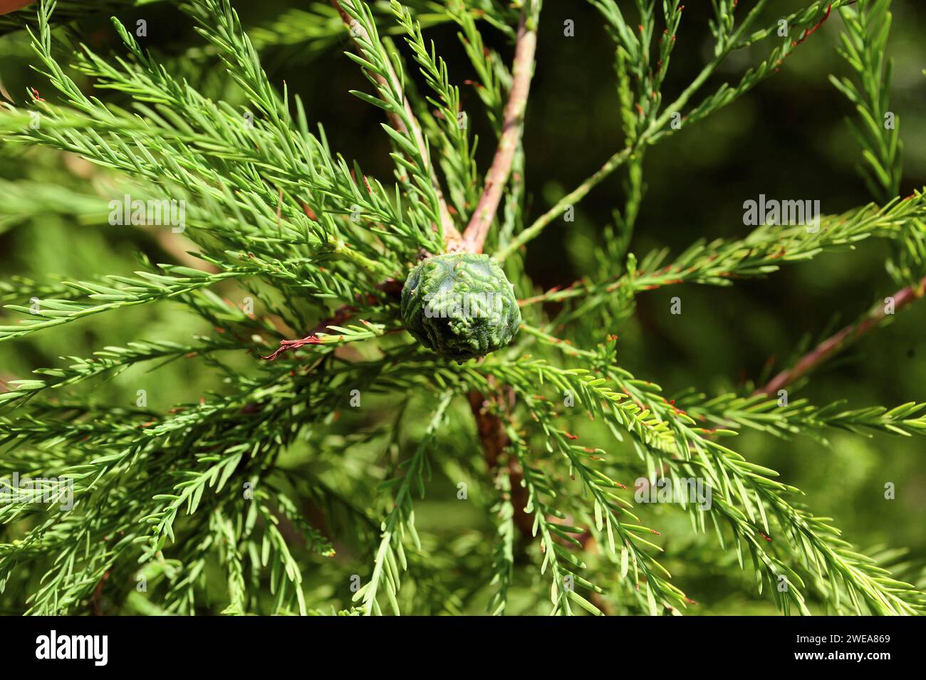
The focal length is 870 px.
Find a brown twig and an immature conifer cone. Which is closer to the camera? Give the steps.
Brown twig: pixel (506, 138), depth ≈ 20.3 cm
Immature conifer cone: pixel (460, 305), depth ≈ 16.8 cm
Comparison: 16.8 < 20.3
Closer to the camera: immature conifer cone
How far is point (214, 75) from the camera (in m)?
0.251
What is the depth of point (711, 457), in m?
0.181
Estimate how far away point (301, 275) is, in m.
0.180
